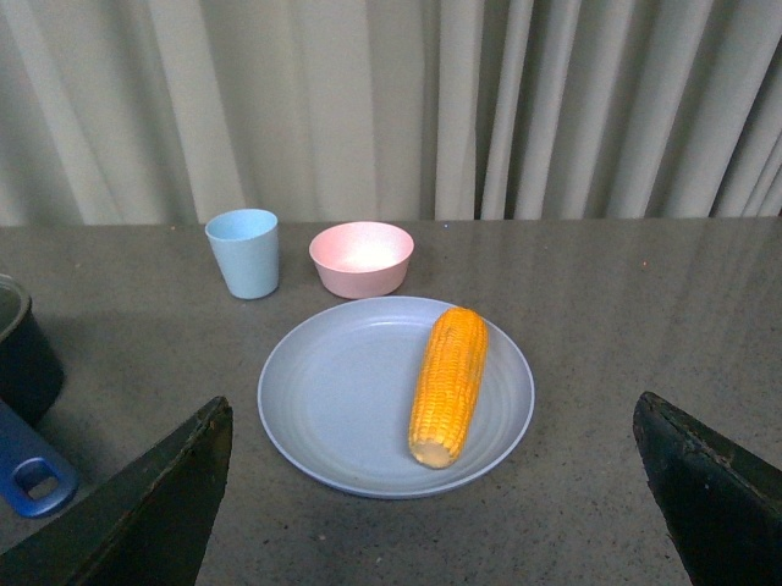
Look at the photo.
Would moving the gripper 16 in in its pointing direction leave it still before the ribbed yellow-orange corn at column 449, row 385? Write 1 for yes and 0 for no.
0
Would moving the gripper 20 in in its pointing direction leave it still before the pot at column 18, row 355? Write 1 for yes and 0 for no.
0
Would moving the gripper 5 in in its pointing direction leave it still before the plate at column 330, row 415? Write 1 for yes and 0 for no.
1
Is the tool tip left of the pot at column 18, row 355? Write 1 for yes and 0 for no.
0
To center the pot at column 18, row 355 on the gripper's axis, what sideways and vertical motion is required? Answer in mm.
Left 302 mm / down 160 mm.
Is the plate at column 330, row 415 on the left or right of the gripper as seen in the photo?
Left.
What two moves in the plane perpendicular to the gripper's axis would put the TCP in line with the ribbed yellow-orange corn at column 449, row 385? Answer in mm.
Right 35 mm / down 170 mm.
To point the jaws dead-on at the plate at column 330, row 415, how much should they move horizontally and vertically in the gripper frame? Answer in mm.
Left 59 mm / down 213 mm.
